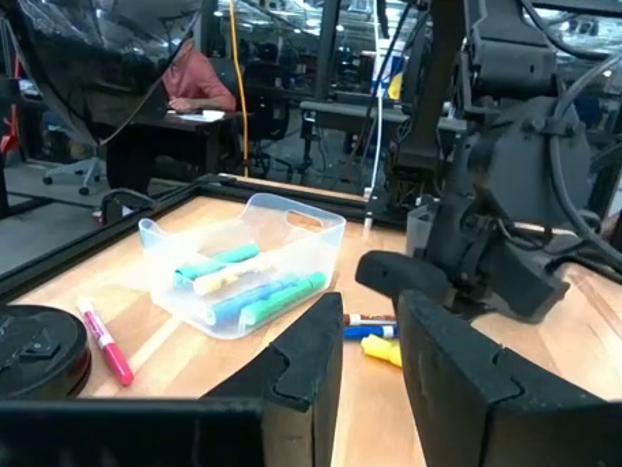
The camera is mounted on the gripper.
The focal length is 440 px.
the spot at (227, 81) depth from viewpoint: 2.7 m
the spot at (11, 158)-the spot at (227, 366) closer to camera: the spot at (227, 366)
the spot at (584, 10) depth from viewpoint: 2.7 m
